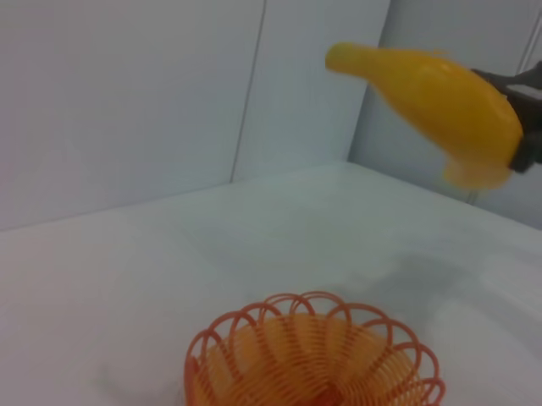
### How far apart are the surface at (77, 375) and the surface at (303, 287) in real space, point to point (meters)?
0.227 m

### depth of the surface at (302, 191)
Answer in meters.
0.779 m

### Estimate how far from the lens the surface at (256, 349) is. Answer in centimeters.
32.3 cm

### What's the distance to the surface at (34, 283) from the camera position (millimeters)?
405 mm

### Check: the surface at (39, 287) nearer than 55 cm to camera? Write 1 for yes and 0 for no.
1

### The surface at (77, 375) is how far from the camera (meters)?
0.320 m

